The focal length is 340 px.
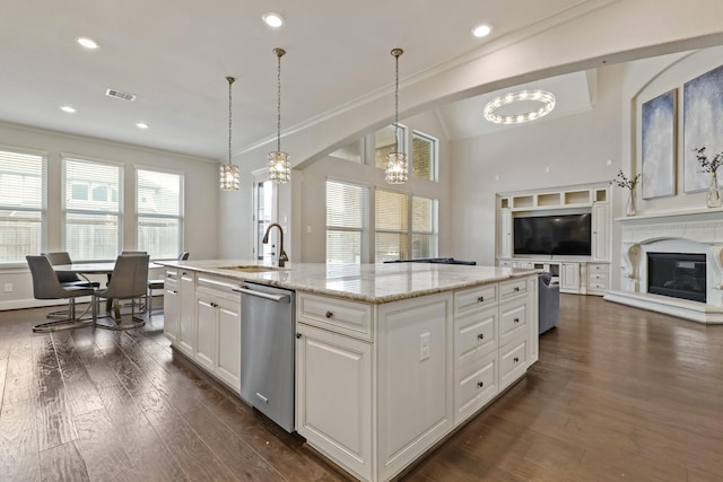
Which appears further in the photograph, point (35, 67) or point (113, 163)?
point (113, 163)

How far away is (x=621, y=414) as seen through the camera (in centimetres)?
215

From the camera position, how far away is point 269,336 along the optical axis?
196cm

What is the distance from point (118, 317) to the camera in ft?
14.5

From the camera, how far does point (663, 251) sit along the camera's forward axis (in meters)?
5.80

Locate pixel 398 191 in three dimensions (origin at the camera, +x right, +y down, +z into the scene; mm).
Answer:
(850, -1151, 7848)

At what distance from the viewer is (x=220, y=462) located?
5.52 ft

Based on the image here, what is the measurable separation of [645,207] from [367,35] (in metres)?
6.05

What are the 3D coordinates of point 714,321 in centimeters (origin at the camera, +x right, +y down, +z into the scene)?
(471, 107, 453)

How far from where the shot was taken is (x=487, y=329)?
7.07 ft

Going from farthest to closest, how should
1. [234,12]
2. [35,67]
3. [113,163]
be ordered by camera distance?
[113,163] → [35,67] → [234,12]

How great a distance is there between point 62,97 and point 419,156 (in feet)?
22.3

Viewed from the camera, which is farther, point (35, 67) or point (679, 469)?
point (35, 67)

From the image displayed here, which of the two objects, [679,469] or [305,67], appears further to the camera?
[305,67]

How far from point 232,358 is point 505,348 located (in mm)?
1915

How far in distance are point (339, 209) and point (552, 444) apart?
531 centimetres

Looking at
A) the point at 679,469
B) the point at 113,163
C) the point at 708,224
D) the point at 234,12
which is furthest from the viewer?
the point at 113,163

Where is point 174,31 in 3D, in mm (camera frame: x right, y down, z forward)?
(-1620, -1821, 2938)

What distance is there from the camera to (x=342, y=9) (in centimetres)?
269

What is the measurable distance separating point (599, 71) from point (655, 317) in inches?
197

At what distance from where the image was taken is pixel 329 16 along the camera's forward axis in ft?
9.11

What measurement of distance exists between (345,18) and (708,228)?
5921 millimetres

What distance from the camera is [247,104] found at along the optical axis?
15.0 feet
